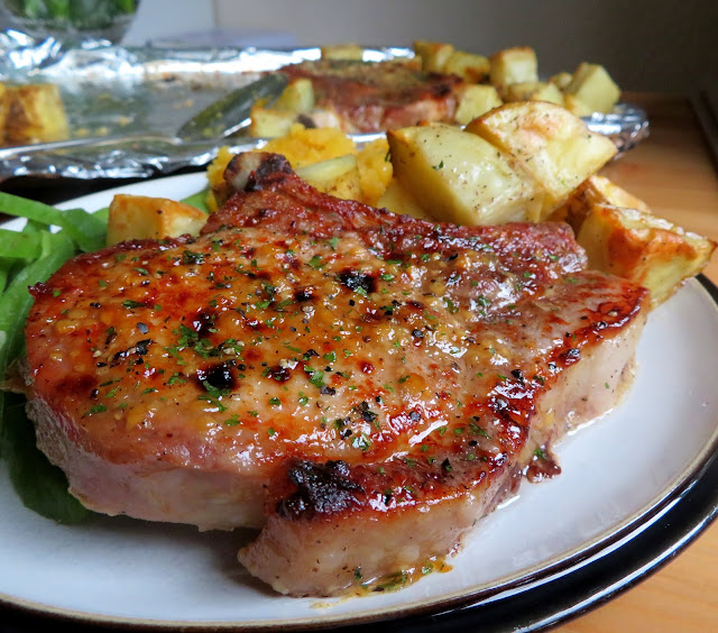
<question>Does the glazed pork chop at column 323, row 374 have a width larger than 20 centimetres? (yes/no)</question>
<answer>No</answer>
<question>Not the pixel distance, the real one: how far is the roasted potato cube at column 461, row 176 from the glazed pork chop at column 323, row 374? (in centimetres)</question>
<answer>8</answer>
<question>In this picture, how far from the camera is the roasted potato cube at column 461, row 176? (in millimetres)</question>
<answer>265</answer>
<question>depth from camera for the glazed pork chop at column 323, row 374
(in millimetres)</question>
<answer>205</answer>
